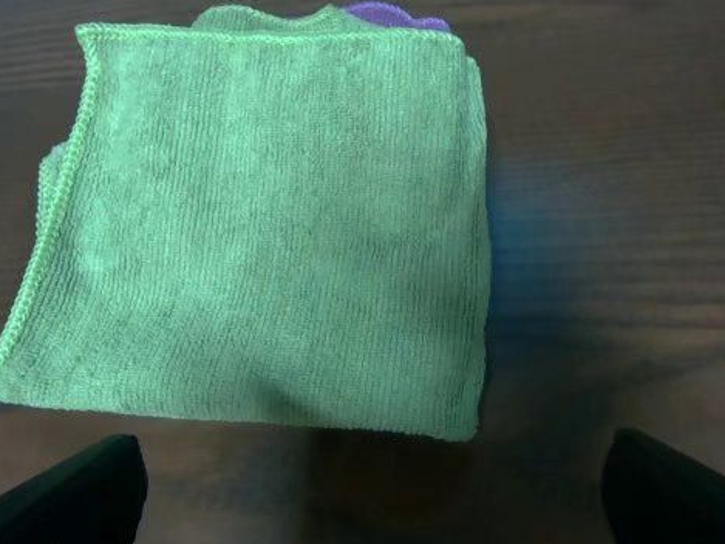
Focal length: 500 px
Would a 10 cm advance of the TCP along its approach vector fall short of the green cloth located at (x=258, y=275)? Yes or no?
no
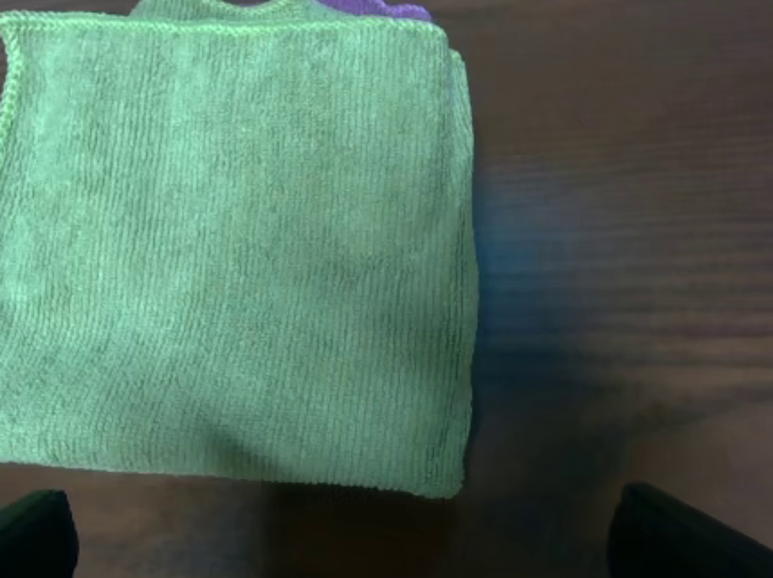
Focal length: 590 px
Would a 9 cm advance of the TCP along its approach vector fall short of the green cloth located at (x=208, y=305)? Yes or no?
no
